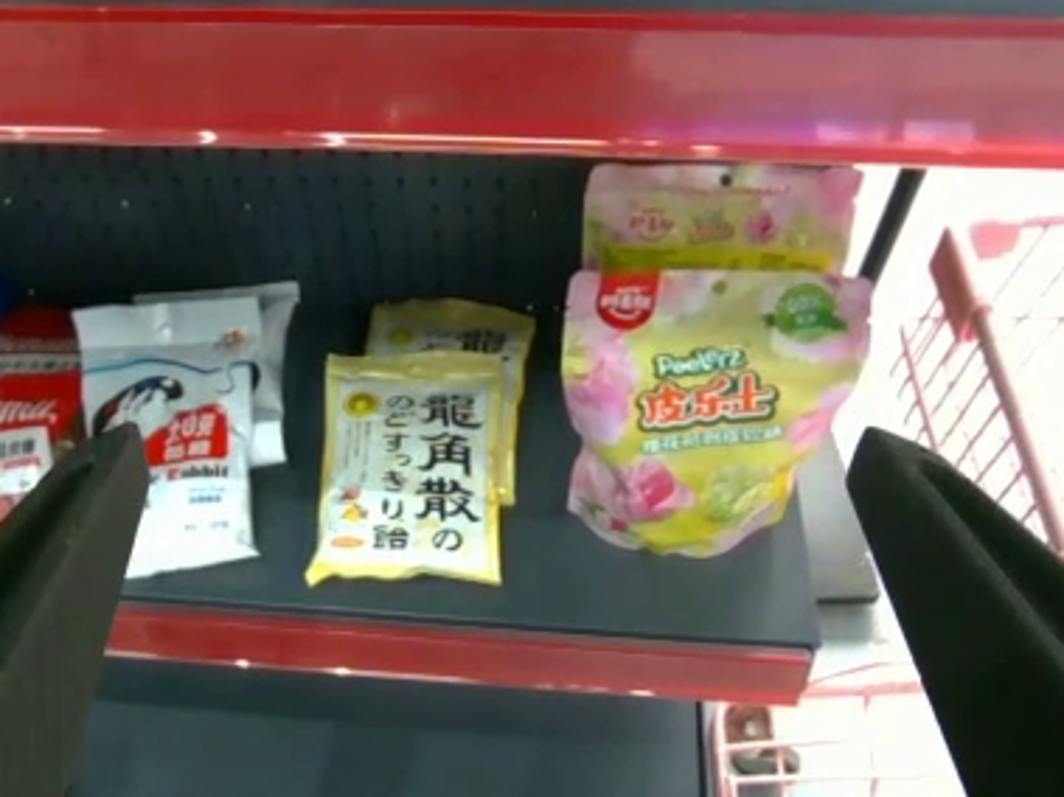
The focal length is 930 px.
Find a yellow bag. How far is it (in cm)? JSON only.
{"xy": [411, 512], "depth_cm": 63.9}
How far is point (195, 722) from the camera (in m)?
1.001
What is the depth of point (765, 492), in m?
0.603
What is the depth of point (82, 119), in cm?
29.4
